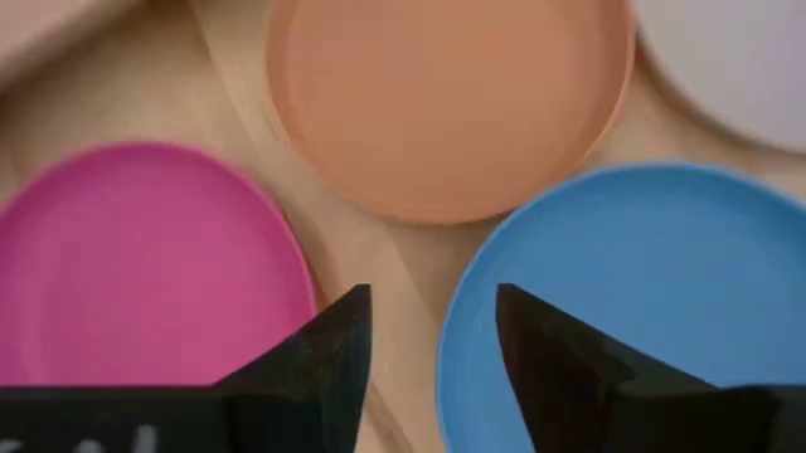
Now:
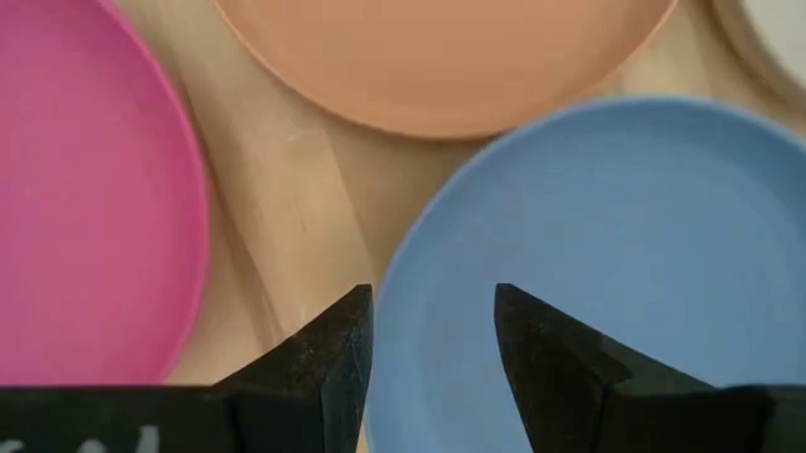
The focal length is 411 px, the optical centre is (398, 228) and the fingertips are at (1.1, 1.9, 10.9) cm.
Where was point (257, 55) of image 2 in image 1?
[324, 180]
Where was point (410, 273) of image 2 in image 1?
[465, 325]
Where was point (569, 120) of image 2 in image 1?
[562, 194]
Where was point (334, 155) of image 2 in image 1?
[395, 246]
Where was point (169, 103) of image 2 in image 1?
[274, 218]
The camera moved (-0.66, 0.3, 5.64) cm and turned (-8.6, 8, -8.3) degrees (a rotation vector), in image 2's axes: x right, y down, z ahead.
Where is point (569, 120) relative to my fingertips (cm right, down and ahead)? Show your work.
Match in image 1: (562, 194)
Lens distortion: small
Without the rotation = (562, 194) rotated by (8.6, -8, 8.3) degrees = (509, 153)
Disparity in x = 509 - 569 = -60 px
Pixels from centre = 509 - 398 = 111 px
Depth = (focal length * move right - pixels from centre * move ahead) / disparity = (411 * (-0.66) - 111 * 5.64) / (-60) = (-271.26 - 626.04) / (-60) = -897.3 / (-60) = 15.0 cm
Right of the camera = (x - centre x) * depth / focal length = (569 - 398) * 15.0 / 411 = 6.2 cm
Down from the camera = (y - centre y) * depth / focal length = (120 - 228) * 15.0 / 411 = -3.9 cm
Offset = (right, down, depth) - fingertips = (6.2, -3.9, 15.0) - (1.1, 1.9, 10.9) = (5.1, -5.8, 4.1) cm
Would closing now pinch that exact spot? no
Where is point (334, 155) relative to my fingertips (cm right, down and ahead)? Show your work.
Match in image 1: (395, 246)
Lens distortion: small
Without the rotation = (395, 246) rotated by (8.6, -8, 8.3) degrees = (339, 179)
Disparity in y = 179 - 155 = 24 px
Pixels from centre = 179 - 228 = -49 px
Depth = (focal length * move down - pixels from centre * move ahead) / disparity = (411 * 0.3 - (-49) * 5.64) / 24 = (123.3 - (-276.36)) / 24 = 399.66 / 24 = 16.7 cm
Right of the camera = (x - centre x) * depth / focal length = (334 - 398) * 16.7 / 411 = -2.6 cm
Down from the camera = (y - centre y) * depth / focal length = (155 - 228) * 16.7 / 411 = -3.0 cm
Offset = (right, down, depth) - fingertips = (-2.6, -3.0, 16.7) - (1.1, 1.9, 10.9) = (-3.7, -4.9, 5.8) cm
Would closing now pinch that exact spot? no
